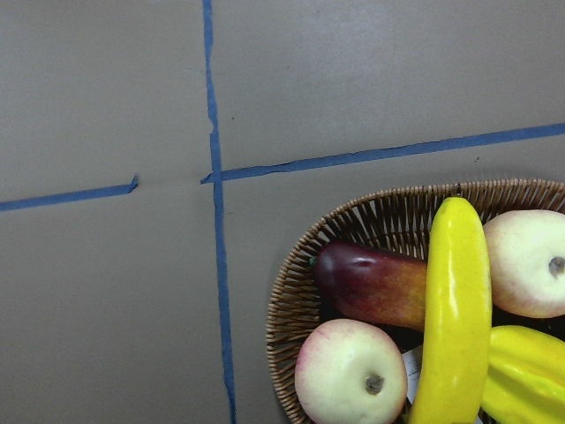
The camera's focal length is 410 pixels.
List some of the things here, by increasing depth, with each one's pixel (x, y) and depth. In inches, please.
1. yellow banana: [525, 383], 9.4 in
2. yellow banana: [458, 317], 10.1 in
3. pale pink apple: [526, 248], 10.8 in
4. pale pink apple: [347, 371], 11.0 in
5. brown wicker basket: [399, 220], 13.6 in
6. blue tape strip: [222, 282], 15.2 in
7. blue tape strip: [290, 167], 15.4 in
8. blue tape strip: [123, 189], 16.4 in

